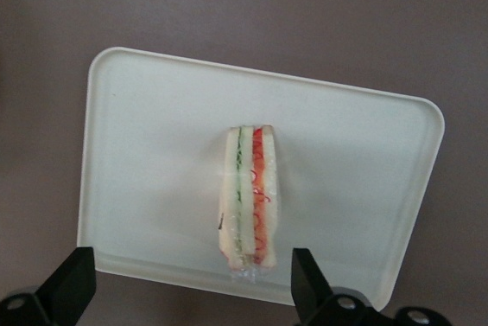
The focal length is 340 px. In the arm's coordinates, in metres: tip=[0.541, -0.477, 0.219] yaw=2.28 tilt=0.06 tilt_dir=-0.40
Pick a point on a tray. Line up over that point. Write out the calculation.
Tray: at (358, 148)
Where the gripper would land: (220, 154)
Gap right in the picture ≈ 0.150 m
Gap up in the picture ≈ 0.006 m
Picture right, in the arm's axes = (cos(yaw), sin(yaw)) = (cos(2.28), sin(2.28)) = (-0.651, 0.759)
Picture up, in the arm's axes = (-sin(yaw), cos(yaw)) = (-0.759, -0.651)
Move = gap right × picture right + gap up × picture up = 0.150 × (-0.651, 0.759) + 0.006 × (-0.759, -0.651) = (-0.102, 0.110) m
Target = tip + move = (0.541, -0.477) + (-0.102, 0.110) = (0.439, -0.367) m
Length of the move = √((-0.102)² + 0.110²) = 0.150 m
Already lined up (within 0.02 m)? 0.150 ≥ 0.02, so no
